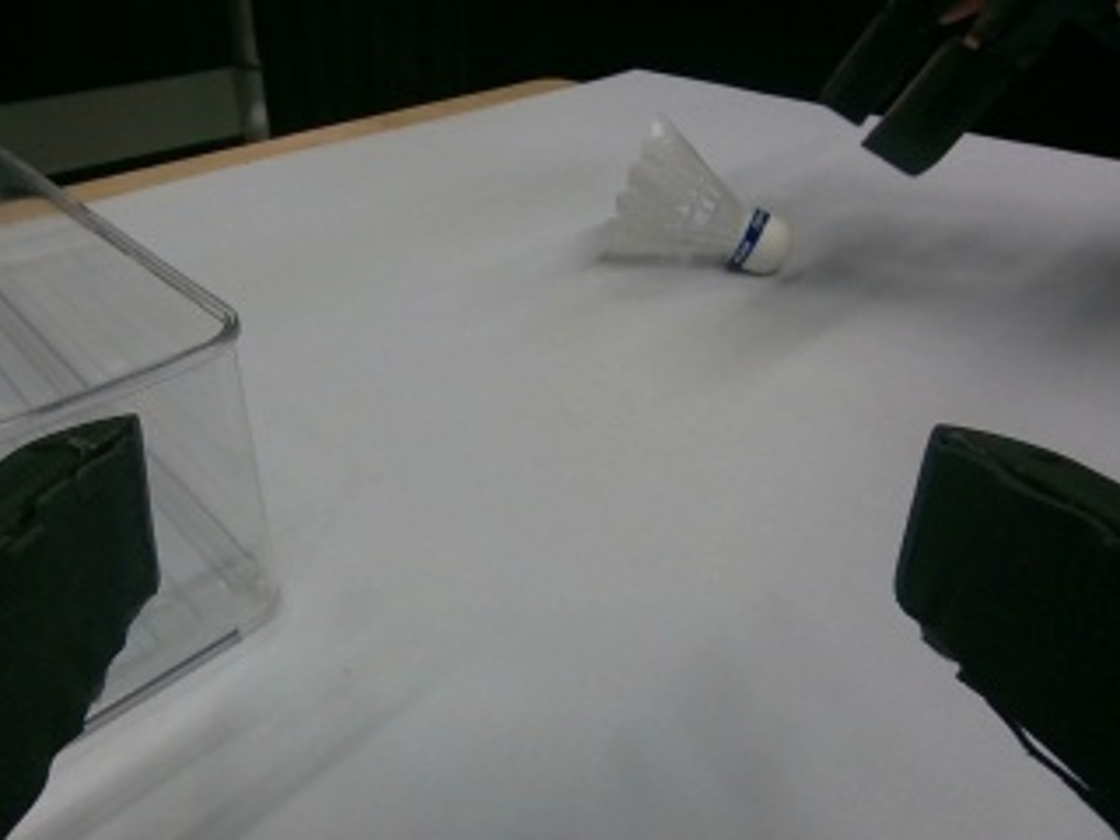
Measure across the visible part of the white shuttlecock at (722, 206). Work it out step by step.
Real size ≈ 6.8 cm
Endpoints: (628, 183), (781, 221)
Apparent size = √((781 - 628)² + (221 - 183)²) = 158 px
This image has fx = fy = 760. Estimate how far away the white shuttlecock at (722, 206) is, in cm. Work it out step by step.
Distance = focal length × real size / apparent size = 760 × 6.8 / 158 = 32.7 cm
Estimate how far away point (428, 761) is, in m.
0.16
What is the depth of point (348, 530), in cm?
21.0
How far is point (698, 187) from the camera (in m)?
0.33
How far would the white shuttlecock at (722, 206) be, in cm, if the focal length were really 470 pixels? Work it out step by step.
Distance = focal length × real size / apparent size = 470 × 6.8 / 158 = 20.2 cm
